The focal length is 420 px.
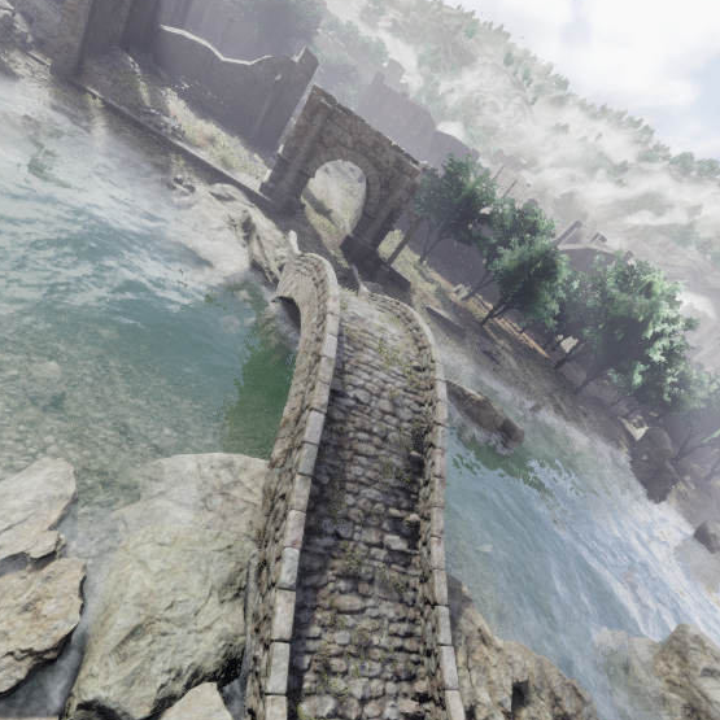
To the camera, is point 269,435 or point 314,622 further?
point 269,435

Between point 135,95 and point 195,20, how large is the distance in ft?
125

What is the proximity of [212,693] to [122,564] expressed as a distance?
8.25 ft

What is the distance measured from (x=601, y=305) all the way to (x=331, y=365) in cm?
3437

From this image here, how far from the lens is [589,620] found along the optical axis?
17.9 m

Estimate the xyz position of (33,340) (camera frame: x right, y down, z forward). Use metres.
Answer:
(-8.55, -0.50, 10.82)

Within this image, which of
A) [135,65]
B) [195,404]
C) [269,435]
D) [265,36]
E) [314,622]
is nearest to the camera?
[314,622]

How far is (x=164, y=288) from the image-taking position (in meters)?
15.8

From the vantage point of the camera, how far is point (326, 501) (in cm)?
933

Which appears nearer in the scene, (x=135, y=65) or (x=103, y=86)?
(x=103, y=86)

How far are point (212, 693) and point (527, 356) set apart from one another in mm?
36934

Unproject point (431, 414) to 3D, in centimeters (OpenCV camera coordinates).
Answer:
(203, 156, 1181)

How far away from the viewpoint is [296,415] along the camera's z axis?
994 cm

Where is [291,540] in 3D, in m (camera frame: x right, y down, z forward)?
(-1.31, 3.43, 7.85)

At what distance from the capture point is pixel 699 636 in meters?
15.3

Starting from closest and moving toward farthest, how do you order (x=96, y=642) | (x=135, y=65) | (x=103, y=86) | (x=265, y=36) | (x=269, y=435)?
1. (x=96, y=642)
2. (x=269, y=435)
3. (x=103, y=86)
4. (x=135, y=65)
5. (x=265, y=36)

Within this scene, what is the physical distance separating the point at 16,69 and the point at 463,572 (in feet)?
89.1

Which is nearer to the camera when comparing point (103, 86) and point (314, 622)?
point (314, 622)

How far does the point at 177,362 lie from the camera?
13.4 m

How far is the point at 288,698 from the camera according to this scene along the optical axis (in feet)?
22.8

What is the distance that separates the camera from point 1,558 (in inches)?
246

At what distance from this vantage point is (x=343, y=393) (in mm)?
10723

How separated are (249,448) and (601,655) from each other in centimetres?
1504
